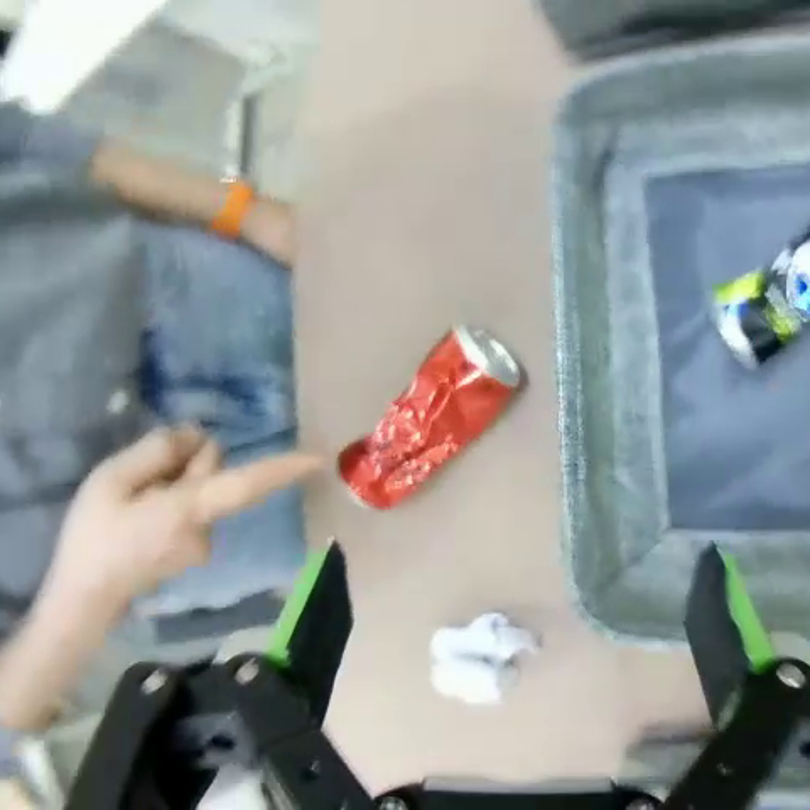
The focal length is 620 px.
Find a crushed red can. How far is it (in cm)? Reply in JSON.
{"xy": [469, 378], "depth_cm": 34.8}
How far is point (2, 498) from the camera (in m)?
0.308
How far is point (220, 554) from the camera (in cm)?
49.2
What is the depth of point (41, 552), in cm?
32.9
